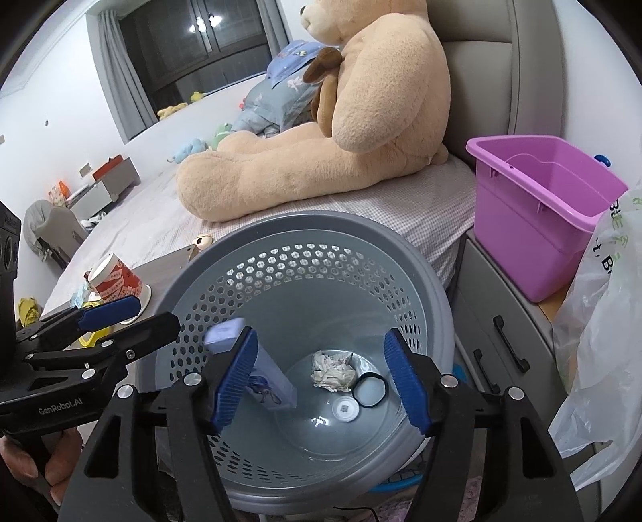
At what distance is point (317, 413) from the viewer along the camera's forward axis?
338 millimetres

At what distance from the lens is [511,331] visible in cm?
34.5

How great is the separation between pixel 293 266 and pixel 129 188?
6.539 feet

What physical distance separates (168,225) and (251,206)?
0.367 m

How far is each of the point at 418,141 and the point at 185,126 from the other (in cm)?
169.7

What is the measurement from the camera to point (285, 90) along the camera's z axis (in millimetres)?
764

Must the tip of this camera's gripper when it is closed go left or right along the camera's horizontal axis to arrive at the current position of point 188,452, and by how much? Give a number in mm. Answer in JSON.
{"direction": "left", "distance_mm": 35}

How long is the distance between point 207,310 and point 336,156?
366mm

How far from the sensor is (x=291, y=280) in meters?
0.307

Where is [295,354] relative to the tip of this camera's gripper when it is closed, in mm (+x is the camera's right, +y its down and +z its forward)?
(-43, 102, 253)

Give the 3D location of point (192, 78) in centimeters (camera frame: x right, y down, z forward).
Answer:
(-125.7, -185.5, 160.4)

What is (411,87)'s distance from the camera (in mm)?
265

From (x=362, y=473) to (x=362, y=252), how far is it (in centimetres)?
19.0

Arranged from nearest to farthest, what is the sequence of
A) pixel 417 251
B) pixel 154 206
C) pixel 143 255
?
pixel 417 251 → pixel 143 255 → pixel 154 206

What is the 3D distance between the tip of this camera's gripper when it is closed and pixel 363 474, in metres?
0.079

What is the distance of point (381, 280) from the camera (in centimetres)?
23.6

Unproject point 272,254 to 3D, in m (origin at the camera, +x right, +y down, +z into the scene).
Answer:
(-0.057, -0.017, 0.281)

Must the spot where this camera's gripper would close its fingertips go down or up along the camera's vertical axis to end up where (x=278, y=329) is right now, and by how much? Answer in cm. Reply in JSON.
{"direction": "down", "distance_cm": 5.1}

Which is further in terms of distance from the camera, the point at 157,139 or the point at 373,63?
the point at 157,139

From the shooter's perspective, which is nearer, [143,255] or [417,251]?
[417,251]

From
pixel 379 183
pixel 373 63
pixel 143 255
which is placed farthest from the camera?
pixel 143 255

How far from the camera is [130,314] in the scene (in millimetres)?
155

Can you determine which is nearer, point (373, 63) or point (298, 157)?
point (373, 63)

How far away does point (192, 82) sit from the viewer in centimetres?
164.2

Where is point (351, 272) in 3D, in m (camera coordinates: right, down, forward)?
(0.033, 0.004, 0.270)

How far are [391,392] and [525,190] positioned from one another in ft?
1.123

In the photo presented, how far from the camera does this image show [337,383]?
1.112ft
